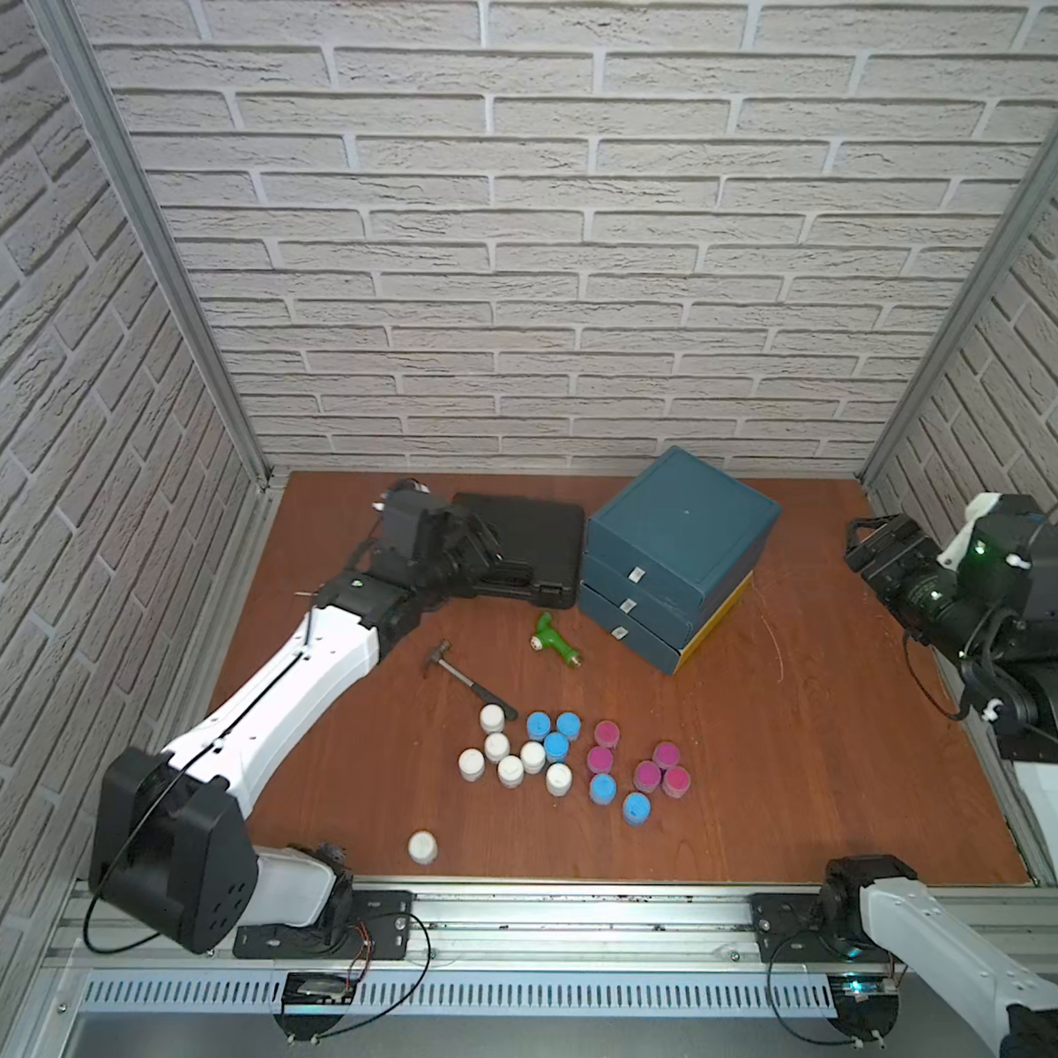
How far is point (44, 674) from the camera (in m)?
0.718
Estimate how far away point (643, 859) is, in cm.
80.6
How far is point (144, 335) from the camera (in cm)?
90.0
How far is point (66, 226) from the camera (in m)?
0.743
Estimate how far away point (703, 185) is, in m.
0.861
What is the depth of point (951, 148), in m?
0.824
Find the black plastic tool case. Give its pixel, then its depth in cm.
(490, 545), 74.9 cm
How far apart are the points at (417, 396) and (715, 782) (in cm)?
78.8
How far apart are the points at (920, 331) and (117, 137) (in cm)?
118.4
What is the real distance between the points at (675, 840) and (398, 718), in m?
0.413
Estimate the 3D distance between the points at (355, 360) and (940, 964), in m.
1.065
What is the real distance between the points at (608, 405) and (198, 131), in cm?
71.3
